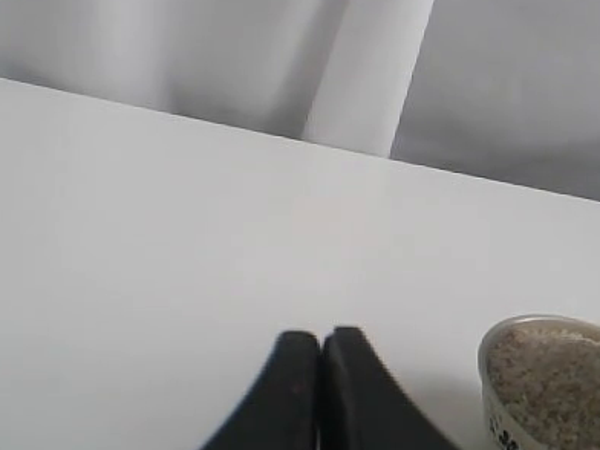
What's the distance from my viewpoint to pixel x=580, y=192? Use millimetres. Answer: 757
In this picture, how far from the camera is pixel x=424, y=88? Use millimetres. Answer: 697
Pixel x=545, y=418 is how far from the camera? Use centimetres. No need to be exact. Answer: 36
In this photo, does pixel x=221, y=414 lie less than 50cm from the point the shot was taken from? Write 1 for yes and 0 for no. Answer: 1
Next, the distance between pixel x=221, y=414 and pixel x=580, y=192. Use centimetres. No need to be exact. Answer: 51
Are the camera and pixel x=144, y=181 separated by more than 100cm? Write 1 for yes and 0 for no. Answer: 0
